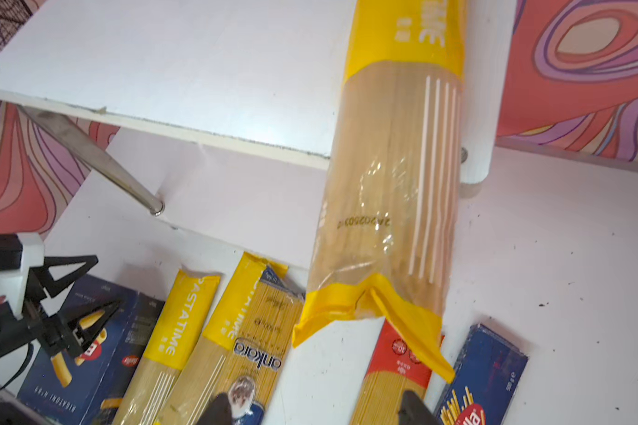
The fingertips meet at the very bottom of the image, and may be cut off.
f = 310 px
To face the yellow PASTATIME bag at 384,240 head-on, the hand should translate 34 millimeters right and 23 millimeters up.
The straight-line distance between the gripper tips and the long Barilla spaghetti box at 476,398 is 406 millimeters.
The approach depth from the fingertips to the yellow PASTATIME bag at 384,240 is about 57 millimeters.
